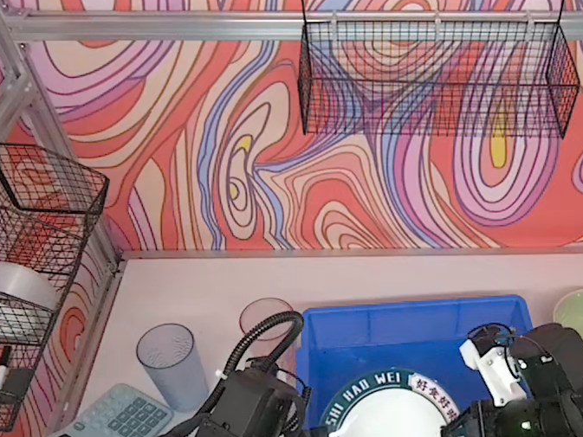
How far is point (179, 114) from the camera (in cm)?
105.5
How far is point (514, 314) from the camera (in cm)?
104.6
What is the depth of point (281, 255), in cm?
128.6
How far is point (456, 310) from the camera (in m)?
1.054
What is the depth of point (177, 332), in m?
0.939
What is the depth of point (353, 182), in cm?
117.2
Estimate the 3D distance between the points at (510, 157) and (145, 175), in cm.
65.8
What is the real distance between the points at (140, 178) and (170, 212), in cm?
8.5
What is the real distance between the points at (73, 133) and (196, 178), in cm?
20.8
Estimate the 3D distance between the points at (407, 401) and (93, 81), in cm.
71.3
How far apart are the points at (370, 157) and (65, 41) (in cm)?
50.4
